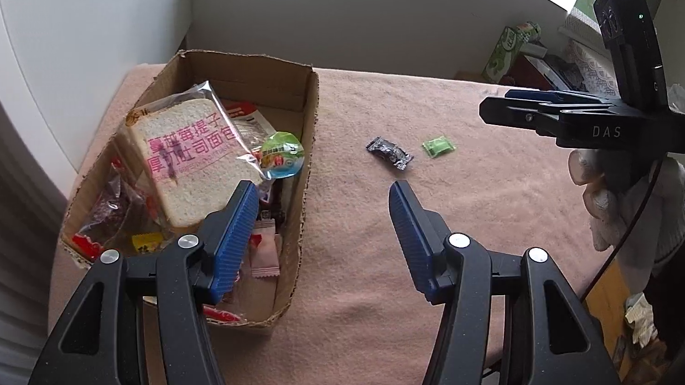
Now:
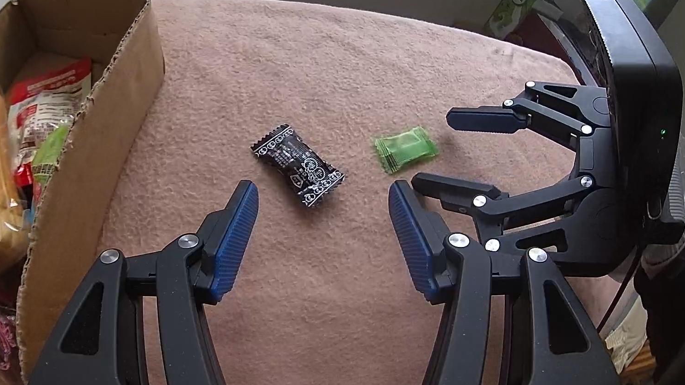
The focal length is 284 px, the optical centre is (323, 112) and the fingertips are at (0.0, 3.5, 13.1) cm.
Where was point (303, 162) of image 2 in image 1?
[393, 151]
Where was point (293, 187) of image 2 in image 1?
[391, 163]
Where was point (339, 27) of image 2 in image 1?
[391, 86]
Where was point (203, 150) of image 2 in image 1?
[343, 149]
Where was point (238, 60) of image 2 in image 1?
[344, 106]
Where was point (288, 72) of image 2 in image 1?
[372, 112]
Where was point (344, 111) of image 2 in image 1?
[405, 130]
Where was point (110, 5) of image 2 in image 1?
[278, 72]
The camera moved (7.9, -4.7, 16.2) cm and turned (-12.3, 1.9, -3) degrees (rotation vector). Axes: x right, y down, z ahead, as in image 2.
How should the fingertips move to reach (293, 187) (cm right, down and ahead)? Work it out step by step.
Same point in image 1: (391, 163)
Lens distortion: small
With the camera's turn undone = (391, 163) rotated by (12.3, -1.9, 3) degrees = (379, 105)
Parallax in x = 379 - 293 = 86 px
Pixels from centre = 379 - 323 = 56 px
Depth = (focal length * move right - pixels from centre * move ahead) / parallax = (284 * 7.9 - 56 * 16.2) / 86 = (2243.6 - 907.2) / 86 = 1336.4 / 86 = 15.5 cm
Right of the camera = (x - centre x) * depth / focal length = (293 - 323) * 15.5 / 284 = -1.6 cm
Down from the camera = (y - centre y) * depth / focal length = (187 - 112) * 15.5 / 284 = 4.1 cm
From the fingertips = (right, down, depth) - fingertips = (-1.6, 4.1, 15.5) - (0.0, 3.5, 13.1) = (-1.6, 0.6, 2.4) cm
Would closing now pinch that exact spot? no
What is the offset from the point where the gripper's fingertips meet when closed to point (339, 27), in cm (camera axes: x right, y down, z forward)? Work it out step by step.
Same point in image 1: (391, 86)
Lens distortion: small
With the camera's turn undone = (391, 86) rotated by (12.3, -1.9, 3) degrees = (387, 26)
Parallax in x = 387 - 339 = 48 px
Pixels from centre = 387 - 323 = 64 px
Depth = (focal length * move right - pixels from centre * move ahead) / parallax = (284 * 7.9 - 64 * 16.2) / 48 = (2243.6 - 1036.8) / 48 = 1206.8 / 48 = 25.1 cm
Right of the camera ~ 1.4 cm
Down from the camera ~ -7.8 cm
From the fingertips = (right, down, depth) - fingertips = (1.4, -7.8, 25.1) - (0.0, 3.5, 13.1) = (1.4, -11.3, 12.0) cm
Would closing now pinch that exact spot? no
